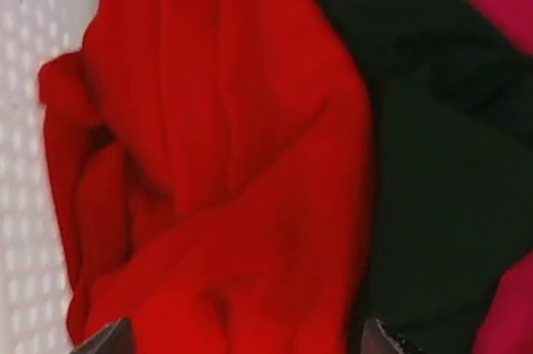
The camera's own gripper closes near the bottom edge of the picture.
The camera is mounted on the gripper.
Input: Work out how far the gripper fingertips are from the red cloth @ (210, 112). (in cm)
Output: 11.8 cm from the fingertips.
